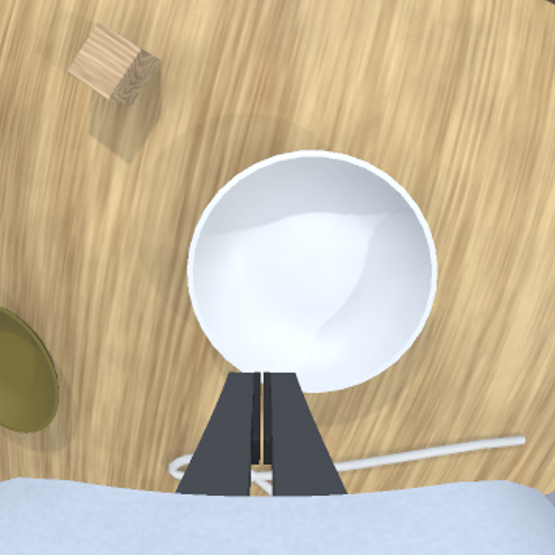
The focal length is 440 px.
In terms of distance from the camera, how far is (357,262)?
242mm

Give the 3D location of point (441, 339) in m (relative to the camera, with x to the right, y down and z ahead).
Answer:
(0.099, 0.038, 0.254)

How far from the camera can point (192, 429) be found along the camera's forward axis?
285mm

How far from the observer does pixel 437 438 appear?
27.3cm

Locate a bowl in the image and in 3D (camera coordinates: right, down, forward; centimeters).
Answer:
[312, 270], at (1.9, -0.4, 24.5)

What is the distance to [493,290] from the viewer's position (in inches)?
9.59

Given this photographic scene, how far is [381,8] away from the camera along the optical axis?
0.207 m

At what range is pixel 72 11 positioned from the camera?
218 millimetres

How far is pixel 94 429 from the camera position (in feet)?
0.965

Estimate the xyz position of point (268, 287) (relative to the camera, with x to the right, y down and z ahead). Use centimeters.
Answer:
(-0.5, 0.6, 24.9)

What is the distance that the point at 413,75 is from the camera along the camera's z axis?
0.708 ft

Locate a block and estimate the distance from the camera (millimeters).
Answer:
(113,66), 197 millimeters
